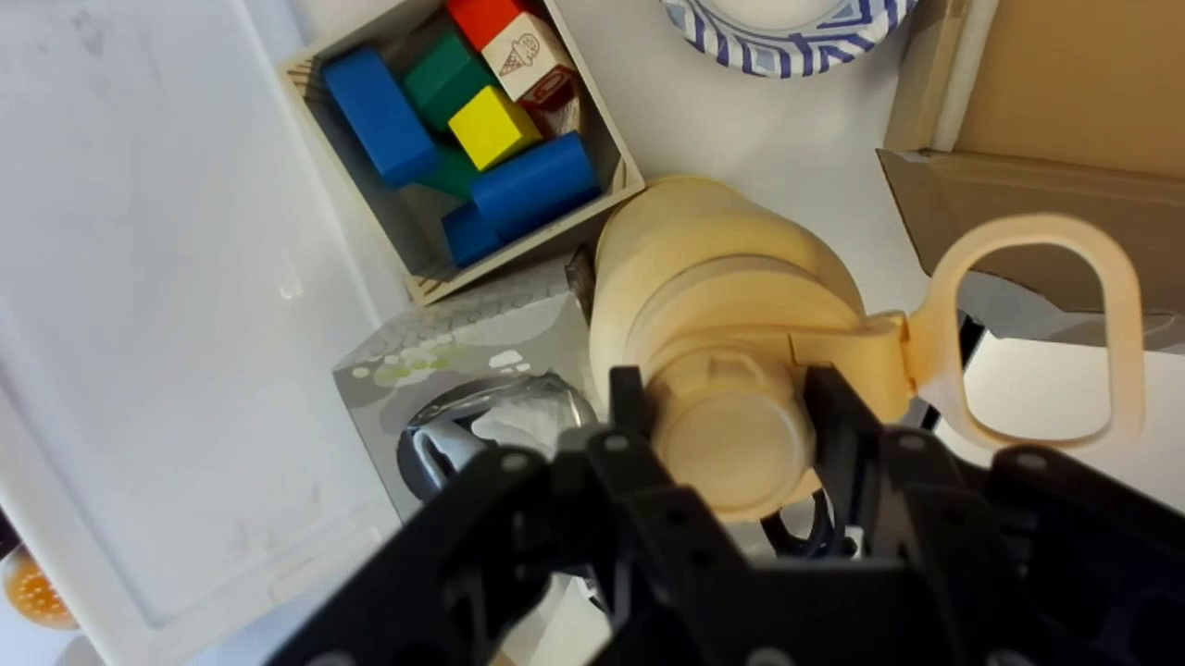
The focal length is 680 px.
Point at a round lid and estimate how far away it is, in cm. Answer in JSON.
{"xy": [734, 433], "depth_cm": 15.9}
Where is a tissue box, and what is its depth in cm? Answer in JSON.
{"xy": [504, 334], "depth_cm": 29.1}
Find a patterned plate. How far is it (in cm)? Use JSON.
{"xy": [796, 52], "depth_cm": 35.3}
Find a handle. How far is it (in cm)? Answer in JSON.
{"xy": [1026, 229], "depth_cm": 15.4}
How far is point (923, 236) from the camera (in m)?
0.293
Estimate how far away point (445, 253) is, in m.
0.414
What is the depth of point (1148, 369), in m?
0.428
